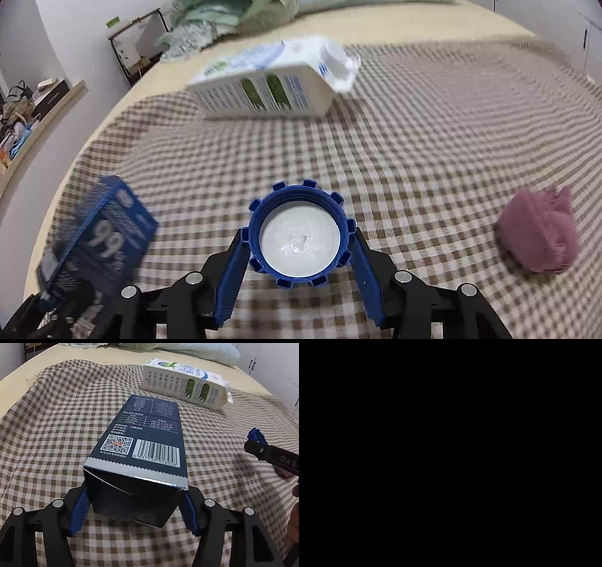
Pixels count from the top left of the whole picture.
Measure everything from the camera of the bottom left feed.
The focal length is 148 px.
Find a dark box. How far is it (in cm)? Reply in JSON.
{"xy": [144, 449], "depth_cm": 10.2}
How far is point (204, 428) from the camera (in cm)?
24.5
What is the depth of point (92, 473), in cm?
8.6
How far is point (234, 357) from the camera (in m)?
0.887
